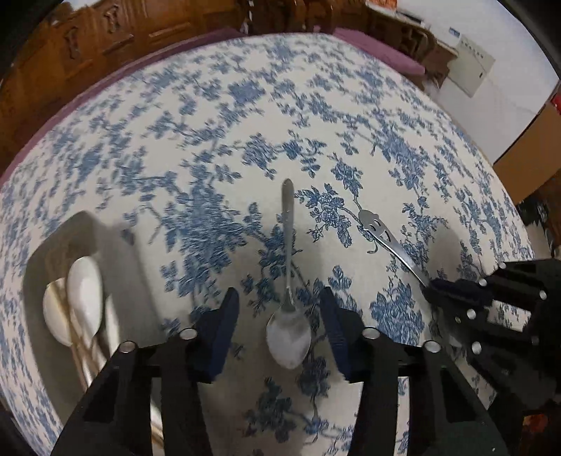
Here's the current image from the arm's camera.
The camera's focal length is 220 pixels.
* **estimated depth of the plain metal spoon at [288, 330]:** 12.4 cm
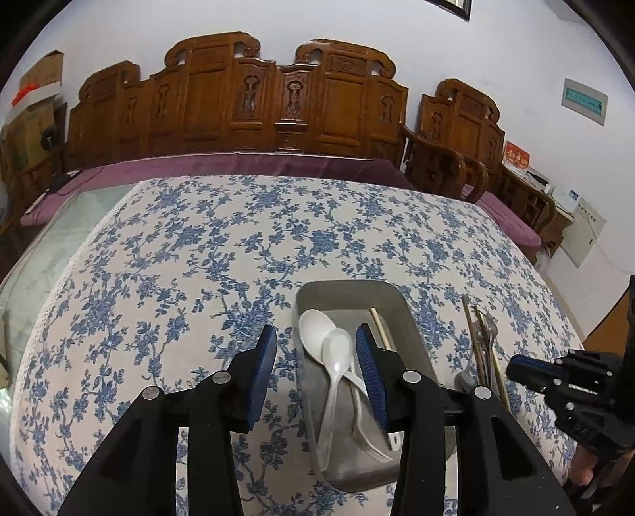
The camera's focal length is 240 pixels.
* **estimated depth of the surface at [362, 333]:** 11.4 cm
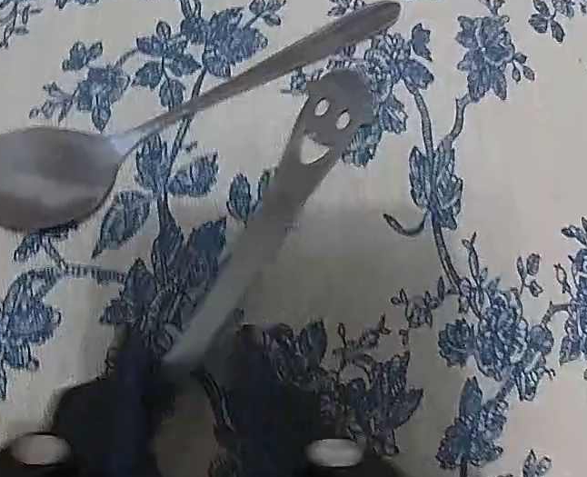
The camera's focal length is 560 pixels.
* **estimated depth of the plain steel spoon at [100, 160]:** 13.7 cm
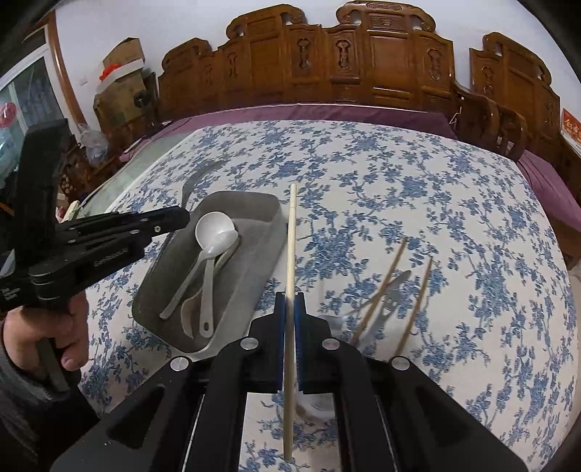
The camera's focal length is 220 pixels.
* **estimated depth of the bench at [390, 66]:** 77.0 cm
